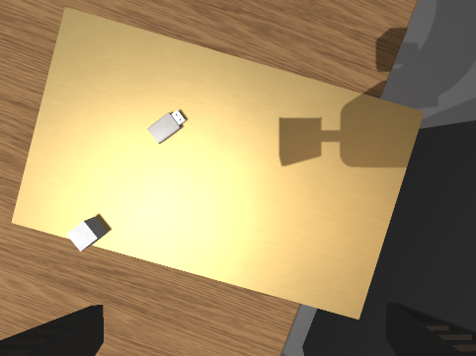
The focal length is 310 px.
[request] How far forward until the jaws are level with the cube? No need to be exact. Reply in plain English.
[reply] Looks like 0.22m.
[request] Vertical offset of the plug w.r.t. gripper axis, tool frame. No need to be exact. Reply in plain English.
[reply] 0.09m up relative to the gripper axis.
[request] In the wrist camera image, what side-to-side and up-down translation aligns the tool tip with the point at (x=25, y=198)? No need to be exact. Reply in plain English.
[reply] 0.25m left and 0.01m up, then it's aligned.
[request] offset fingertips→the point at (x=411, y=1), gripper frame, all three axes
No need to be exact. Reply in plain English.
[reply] The move is 0.18m right, 0.23m up and 0.23m forward.
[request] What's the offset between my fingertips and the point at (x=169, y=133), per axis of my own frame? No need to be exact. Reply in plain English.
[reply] 0.08m left, 0.08m up and 0.23m forward from the fingertips.
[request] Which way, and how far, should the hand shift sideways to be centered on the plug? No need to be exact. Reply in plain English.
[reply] Looks like 0.09m left.
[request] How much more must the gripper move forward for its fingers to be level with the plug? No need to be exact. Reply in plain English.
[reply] Looks like 0.23m.
